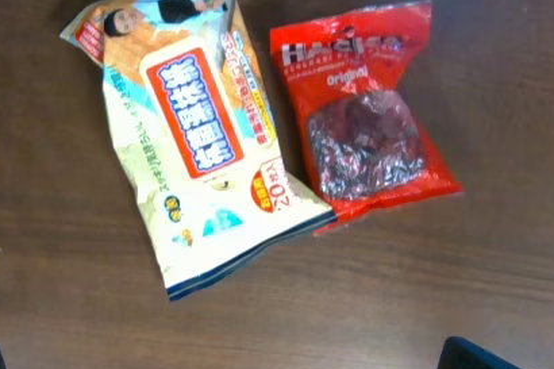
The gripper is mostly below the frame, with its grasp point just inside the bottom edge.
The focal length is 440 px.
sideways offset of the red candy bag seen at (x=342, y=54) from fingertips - Right: 87 mm.
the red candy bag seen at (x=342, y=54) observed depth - 323 mm.
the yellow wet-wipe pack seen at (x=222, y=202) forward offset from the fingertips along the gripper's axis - 219 mm.
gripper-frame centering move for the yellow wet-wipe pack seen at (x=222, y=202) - Left: 2 mm and down: 64 mm.
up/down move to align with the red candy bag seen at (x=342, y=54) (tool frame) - Up: 32 mm.
